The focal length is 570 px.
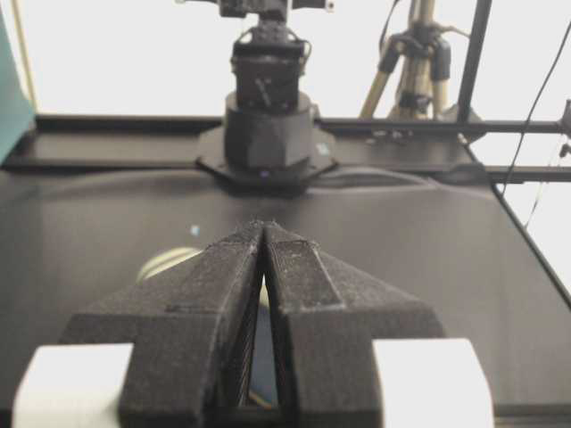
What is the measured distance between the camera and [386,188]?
2.637ft

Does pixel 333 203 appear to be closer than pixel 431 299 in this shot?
No

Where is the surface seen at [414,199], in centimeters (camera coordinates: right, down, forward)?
(19.1, -1.5, 77.9)

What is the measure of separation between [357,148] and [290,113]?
0.20 m

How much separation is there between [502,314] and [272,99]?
381 millimetres

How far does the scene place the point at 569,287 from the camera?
2.062 feet

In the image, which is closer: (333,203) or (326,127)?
(333,203)

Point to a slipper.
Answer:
(165,260)

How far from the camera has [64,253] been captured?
653 millimetres

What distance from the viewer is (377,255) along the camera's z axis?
66.2 centimetres

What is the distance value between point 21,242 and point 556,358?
1.930ft

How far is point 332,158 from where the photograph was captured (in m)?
0.86

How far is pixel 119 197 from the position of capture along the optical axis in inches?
30.23

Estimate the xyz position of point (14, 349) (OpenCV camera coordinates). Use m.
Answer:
(-0.240, 0.129, 0.520)

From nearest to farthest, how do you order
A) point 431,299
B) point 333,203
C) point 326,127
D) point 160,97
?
point 431,299, point 333,203, point 326,127, point 160,97

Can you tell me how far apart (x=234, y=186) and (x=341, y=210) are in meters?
0.16

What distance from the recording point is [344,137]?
95.8 cm

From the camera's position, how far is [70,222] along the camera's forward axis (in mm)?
710
